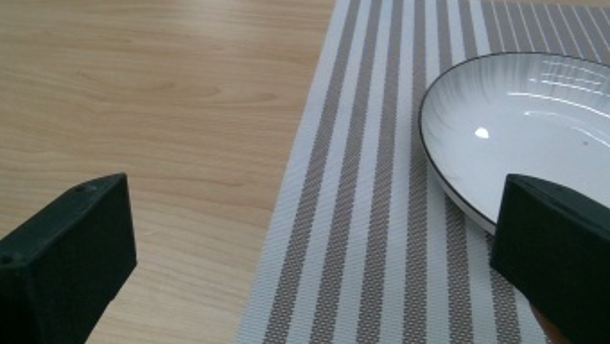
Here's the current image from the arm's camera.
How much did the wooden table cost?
I can't tell what the table cost from this photo.
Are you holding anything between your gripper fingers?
No, there is nothing between my gripper fingers.
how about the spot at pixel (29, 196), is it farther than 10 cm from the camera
yes
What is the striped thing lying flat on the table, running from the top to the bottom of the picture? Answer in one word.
Placemat
